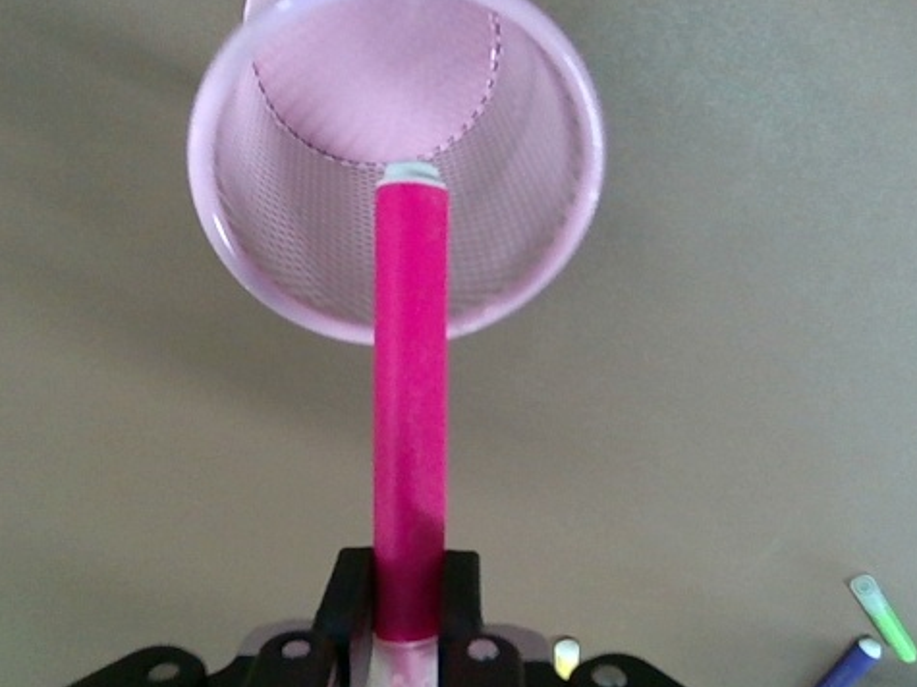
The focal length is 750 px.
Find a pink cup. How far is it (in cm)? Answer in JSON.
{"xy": [377, 51], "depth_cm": 23.2}
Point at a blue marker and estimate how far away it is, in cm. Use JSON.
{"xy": [861, 655], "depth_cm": 54.1}
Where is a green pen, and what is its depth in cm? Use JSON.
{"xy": [865, 591], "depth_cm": 49.3}
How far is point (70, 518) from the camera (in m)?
0.35
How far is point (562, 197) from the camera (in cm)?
17.9
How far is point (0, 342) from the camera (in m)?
0.28
